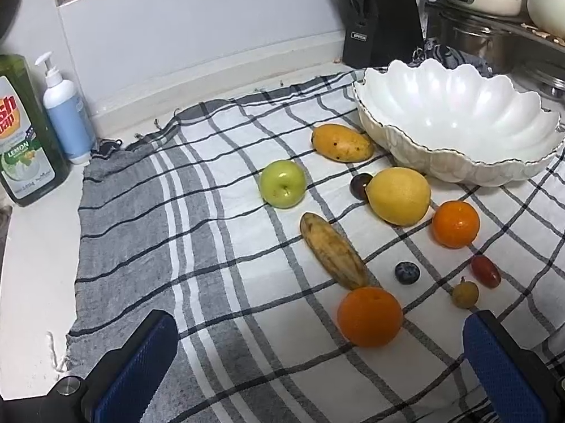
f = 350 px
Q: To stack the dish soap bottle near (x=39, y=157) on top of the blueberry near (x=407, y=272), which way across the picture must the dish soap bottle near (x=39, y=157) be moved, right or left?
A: Right
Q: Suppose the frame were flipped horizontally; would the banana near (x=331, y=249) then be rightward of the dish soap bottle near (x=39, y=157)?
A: No
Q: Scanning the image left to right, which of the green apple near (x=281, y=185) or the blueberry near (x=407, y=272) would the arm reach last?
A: The blueberry
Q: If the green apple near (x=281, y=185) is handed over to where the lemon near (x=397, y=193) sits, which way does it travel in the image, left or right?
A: Right
